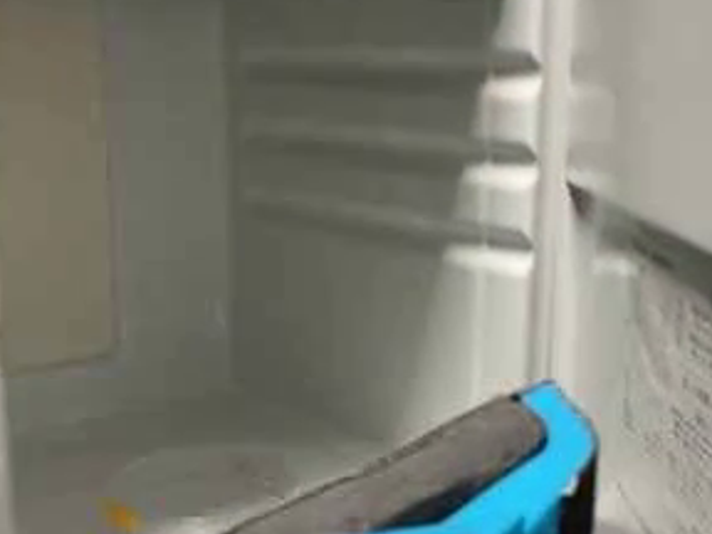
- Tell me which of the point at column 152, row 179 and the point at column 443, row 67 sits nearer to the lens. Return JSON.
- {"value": "point at column 443, row 67"}
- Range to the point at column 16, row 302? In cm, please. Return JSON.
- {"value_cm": 68.0}
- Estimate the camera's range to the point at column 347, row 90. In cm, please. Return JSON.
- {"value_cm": 63.3}
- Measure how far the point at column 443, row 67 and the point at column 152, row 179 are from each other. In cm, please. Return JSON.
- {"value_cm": 22.5}
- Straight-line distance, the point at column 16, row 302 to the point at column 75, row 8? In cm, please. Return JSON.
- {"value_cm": 17.7}
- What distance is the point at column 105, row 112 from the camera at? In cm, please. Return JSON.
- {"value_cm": 68.6}
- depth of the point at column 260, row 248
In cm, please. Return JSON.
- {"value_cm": 72.1}
